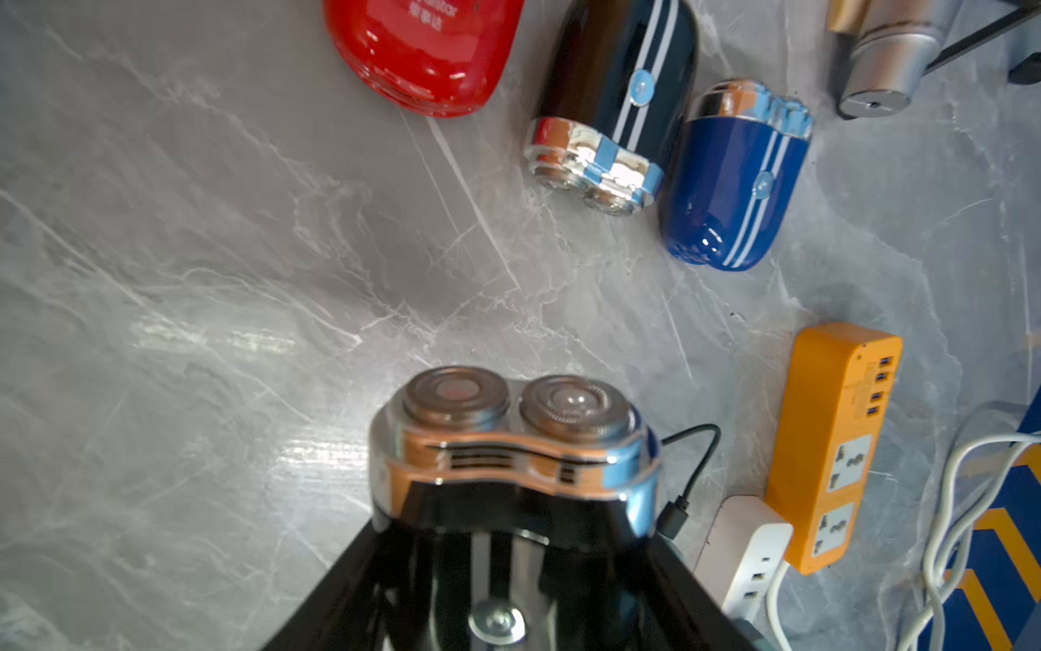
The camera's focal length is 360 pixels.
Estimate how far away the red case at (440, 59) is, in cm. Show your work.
Physical span ≈ 4.9 cm
Opposite edges: (343, 59), (508, 59)
Span in pixels = 508 − 343 = 165 px
Depth = focal length × physical span ÷ span in pixels = 360 × 4.9 ÷ 165 = 10.7 cm
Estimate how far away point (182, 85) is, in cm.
11.1
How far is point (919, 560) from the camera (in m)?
0.393
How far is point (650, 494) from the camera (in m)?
0.064
